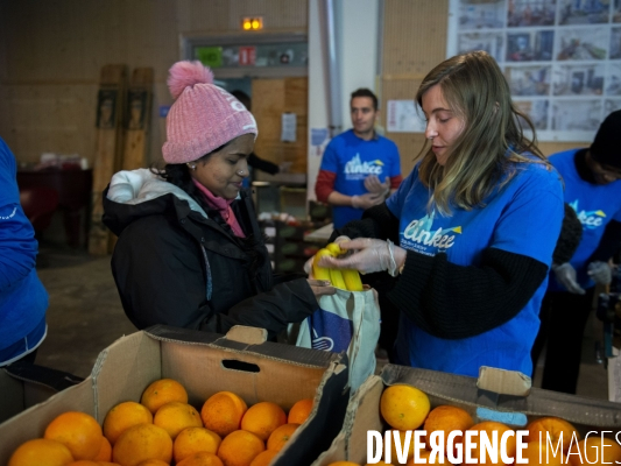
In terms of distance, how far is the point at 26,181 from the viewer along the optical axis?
637 centimetres

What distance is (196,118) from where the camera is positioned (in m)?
1.49

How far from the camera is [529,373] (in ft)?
4.77

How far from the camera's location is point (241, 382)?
1.06 m

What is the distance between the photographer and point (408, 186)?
1.67 m

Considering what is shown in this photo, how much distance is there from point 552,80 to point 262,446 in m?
4.77

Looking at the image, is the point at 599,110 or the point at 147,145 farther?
the point at 147,145

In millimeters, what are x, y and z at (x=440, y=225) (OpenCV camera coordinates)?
(329, -19, 1371)

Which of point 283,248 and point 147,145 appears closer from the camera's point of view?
point 283,248

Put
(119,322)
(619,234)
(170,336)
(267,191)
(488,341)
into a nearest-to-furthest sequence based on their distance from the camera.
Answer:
(170,336) < (488,341) < (619,234) < (119,322) < (267,191)

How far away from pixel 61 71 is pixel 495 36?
522cm

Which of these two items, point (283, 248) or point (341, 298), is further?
point (283, 248)

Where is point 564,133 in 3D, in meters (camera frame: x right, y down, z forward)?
(2.27, -0.89, 4.84)

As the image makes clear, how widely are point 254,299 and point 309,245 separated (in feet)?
10.4

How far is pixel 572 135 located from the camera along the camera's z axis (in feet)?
15.8

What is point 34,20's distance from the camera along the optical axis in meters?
6.88

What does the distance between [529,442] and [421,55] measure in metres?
4.74

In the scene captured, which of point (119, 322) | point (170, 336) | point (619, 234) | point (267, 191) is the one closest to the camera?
point (170, 336)

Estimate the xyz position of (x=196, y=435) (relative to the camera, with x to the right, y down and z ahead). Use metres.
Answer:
(-0.20, 0.35, 0.94)

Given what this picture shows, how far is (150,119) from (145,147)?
1.12 ft

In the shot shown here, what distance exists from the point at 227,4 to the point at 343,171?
3137 mm

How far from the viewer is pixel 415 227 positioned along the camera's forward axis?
1443mm

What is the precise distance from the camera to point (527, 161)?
129 centimetres
